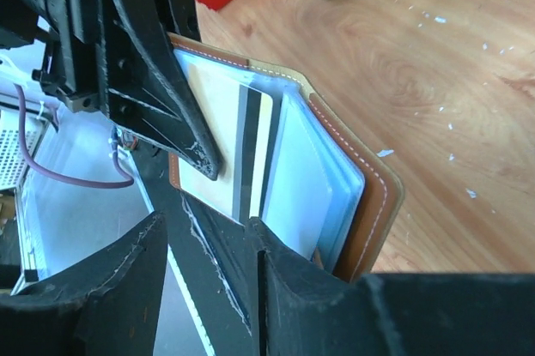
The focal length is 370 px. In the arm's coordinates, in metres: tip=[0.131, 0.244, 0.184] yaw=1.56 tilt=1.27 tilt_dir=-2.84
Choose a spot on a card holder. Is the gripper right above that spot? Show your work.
Card holder: at (277, 81)
Going straight down, the gripper lands at: (381, 243)
Error right in the picture ~ 0.028 m, after correcting for the viewing angle (in raw pixels, the point is left of the landing spot)
Error up in the picture ~ 0.057 m
Picture right, in the arm's axes = (cos(yaw), sin(yaw)) = (cos(1.56), sin(1.56)) = (0.011, 1.000)
Picture up, in the arm's axes = (-sin(yaw), cos(yaw)) = (-1.000, 0.011)
Move = error right * picture right + error up * picture up = 0.028 * (0.011, 1.000) + 0.057 * (-1.000, 0.011) = (-0.057, 0.029) m
Target = tip + move = (0.131, 0.244) + (-0.057, 0.029) = (0.074, 0.273) m
Length of the move = sqrt((-0.057)**2 + 0.029**2) = 0.064 m
Lined up (within 0.02 m)? 0.064 >= 0.02, so no
